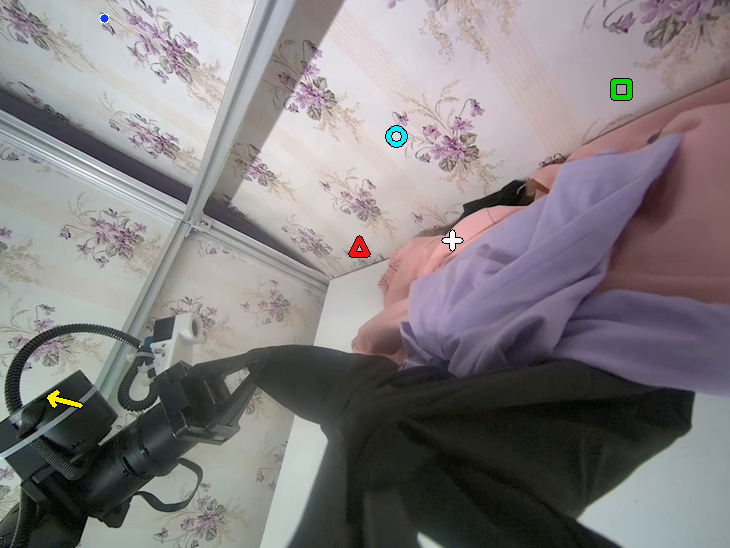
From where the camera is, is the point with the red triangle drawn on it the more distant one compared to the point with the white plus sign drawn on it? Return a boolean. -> true
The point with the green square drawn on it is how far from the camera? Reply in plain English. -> 0.327m, roughly.
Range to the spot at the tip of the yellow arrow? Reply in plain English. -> Approximately 0.258m.
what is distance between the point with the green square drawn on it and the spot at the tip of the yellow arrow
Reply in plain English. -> Roughly 0.613m in a straight line.
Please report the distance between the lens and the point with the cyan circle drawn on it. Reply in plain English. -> Estimated at 0.452m.
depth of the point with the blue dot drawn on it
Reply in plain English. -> The camera is 0.402m from the point with the blue dot drawn on it.
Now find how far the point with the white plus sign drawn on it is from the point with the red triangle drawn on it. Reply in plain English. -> My estimate is 0.352m.
